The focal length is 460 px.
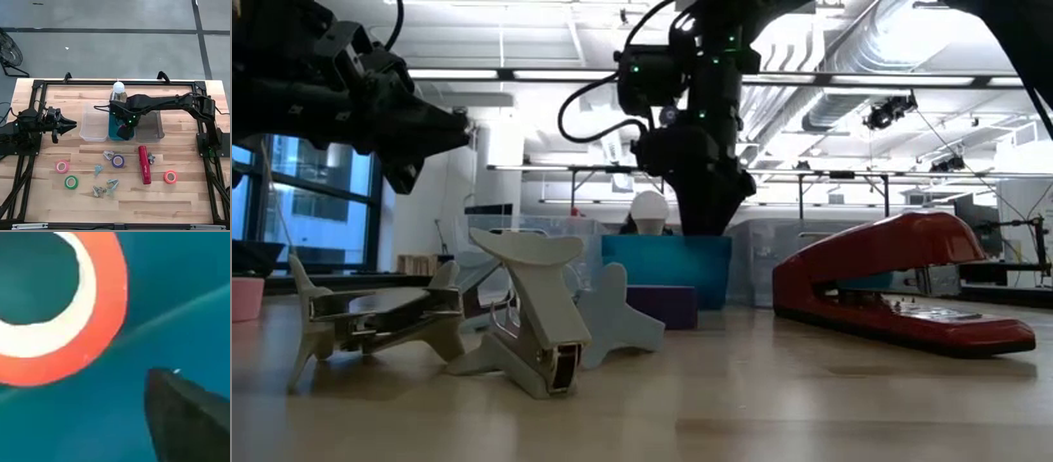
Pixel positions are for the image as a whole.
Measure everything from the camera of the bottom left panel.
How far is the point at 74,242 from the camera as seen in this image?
13.2 centimetres

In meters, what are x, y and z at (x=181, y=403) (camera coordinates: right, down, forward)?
(0.012, 0.011, 0.093)

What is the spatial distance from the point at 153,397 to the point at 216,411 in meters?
0.02

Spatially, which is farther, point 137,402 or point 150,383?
point 137,402

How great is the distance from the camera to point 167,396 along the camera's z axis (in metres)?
0.10

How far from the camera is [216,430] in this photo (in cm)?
8.2

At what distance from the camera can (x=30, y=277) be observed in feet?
0.52

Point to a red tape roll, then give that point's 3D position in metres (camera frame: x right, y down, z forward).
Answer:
(23,285), at (-0.032, -0.022, 0.158)

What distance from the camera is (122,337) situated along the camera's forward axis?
0.17 m

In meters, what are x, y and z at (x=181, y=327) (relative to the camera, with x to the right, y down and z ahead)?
(0.022, -0.007, 0.165)

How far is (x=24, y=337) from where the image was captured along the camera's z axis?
0.492 ft

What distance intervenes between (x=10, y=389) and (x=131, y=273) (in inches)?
2.38

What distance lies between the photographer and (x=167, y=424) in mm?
98

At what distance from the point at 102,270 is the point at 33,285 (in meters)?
0.03

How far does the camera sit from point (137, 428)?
12.9 centimetres

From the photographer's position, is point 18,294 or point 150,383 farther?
point 18,294
